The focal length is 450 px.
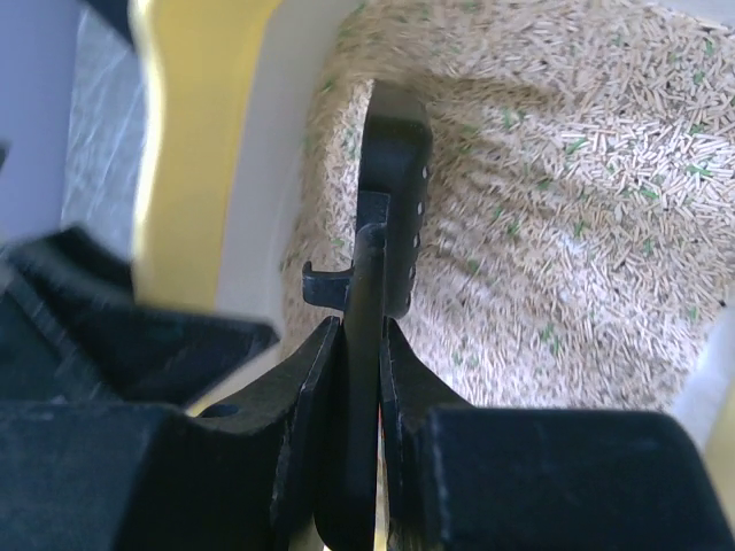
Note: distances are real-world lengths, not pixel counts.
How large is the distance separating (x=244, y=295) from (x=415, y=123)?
0.185 m

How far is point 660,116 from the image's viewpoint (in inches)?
8.00

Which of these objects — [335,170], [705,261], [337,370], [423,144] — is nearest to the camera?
[337,370]

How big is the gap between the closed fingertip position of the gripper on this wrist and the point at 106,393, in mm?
126

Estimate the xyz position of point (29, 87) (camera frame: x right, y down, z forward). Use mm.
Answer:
(-389, -208, 499)

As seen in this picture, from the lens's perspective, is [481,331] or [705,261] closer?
[705,261]

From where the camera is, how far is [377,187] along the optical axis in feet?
0.547

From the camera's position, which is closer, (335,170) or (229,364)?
(229,364)

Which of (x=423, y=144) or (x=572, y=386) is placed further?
(x=572, y=386)

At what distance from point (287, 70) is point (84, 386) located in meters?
0.194

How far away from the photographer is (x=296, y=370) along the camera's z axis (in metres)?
0.099

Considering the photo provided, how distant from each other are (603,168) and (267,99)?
0.186 meters

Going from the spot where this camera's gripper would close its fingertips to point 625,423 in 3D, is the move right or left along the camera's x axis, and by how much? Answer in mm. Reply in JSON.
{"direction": "right", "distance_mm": 24}

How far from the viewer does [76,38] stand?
0.488m

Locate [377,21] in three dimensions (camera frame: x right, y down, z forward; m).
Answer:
(0.001, -0.141, 0.250)

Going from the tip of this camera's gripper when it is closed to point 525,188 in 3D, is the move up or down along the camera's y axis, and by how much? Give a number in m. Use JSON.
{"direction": "up", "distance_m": 0.063}

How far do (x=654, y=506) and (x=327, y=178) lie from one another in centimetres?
27.9

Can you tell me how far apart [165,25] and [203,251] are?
12.0cm

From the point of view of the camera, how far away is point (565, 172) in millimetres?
229

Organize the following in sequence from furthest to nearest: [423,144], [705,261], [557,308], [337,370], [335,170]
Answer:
[335,170]
[557,308]
[705,261]
[423,144]
[337,370]

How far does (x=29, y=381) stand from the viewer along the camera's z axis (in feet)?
0.642

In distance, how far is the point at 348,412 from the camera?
0.103 metres

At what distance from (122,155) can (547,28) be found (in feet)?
1.406

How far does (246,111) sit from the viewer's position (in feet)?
0.825

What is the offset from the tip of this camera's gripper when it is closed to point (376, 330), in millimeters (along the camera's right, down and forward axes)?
(5, -3, -24)

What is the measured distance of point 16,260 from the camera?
177mm

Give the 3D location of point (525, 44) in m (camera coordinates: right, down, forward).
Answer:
(0.073, -0.111, 0.218)
